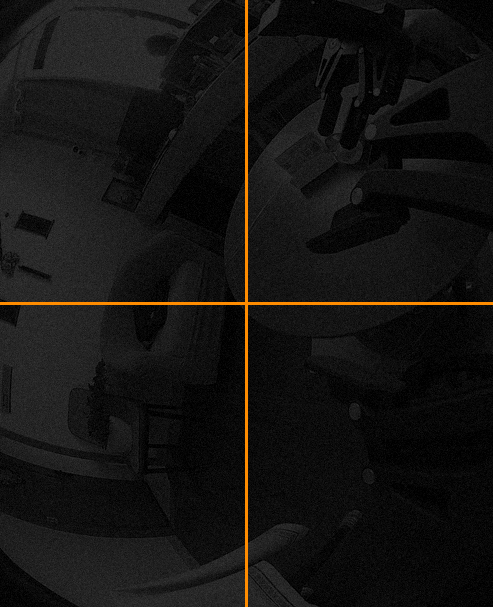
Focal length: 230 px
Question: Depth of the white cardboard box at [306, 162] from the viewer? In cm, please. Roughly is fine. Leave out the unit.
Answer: 27

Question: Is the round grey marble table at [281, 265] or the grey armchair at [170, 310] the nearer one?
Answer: round grey marble table

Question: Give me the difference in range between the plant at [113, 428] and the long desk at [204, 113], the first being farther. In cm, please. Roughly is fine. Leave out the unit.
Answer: 18

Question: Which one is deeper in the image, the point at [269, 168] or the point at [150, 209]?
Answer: point at [150, 209]

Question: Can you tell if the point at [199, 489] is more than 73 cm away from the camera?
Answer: Yes

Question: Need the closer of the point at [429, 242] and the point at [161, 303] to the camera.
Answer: point at [429, 242]

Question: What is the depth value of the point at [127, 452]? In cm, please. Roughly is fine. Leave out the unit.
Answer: 101

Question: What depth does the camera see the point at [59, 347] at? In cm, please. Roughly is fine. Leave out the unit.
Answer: 108

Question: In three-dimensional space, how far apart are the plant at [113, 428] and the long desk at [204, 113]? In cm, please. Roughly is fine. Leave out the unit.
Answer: 159

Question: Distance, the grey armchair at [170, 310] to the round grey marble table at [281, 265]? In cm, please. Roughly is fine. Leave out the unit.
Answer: 91

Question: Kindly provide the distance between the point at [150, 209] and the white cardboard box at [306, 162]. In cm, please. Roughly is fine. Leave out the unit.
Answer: 151

